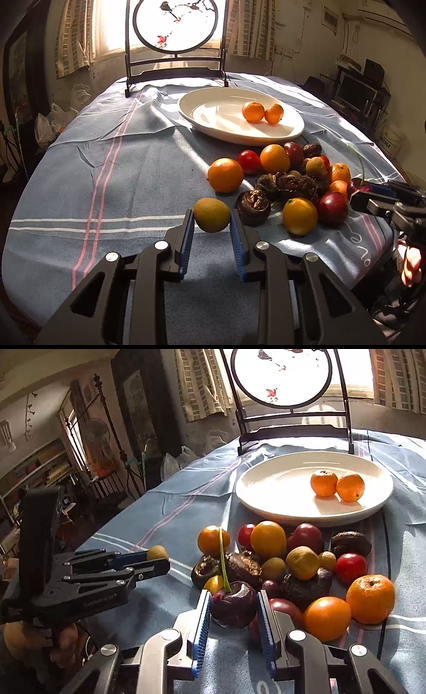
The spot at pixel (105, 535) appears at a camera distance of 16.2 in.
The depth of the dark cherry at (233, 604) is 4.5 in.
Looking through the camera, the spot at pixel (158, 428) is about 63.4 in away.
The front-to-back separation from the spot at pixel (277, 619) back to the spot at pixel (211, 478) is 16.4 in.
